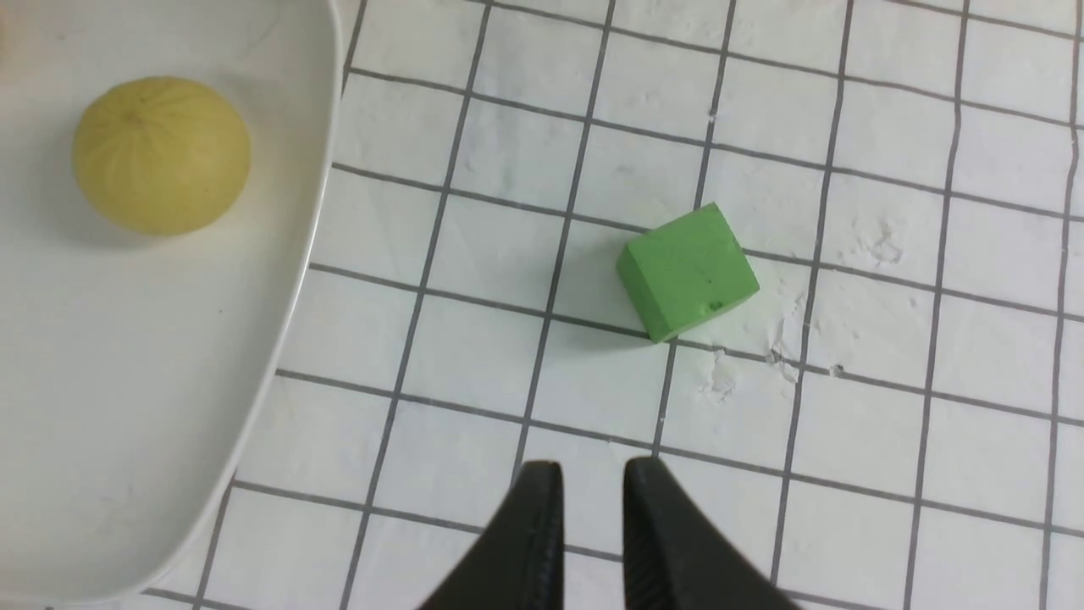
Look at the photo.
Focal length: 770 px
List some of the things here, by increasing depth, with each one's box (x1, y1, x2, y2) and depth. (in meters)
yellow toy potato: [73, 77, 251, 236]; 0.249 m
green cube: [617, 203, 760, 343]; 0.254 m
white plate: [0, 0, 342, 603]; 0.271 m

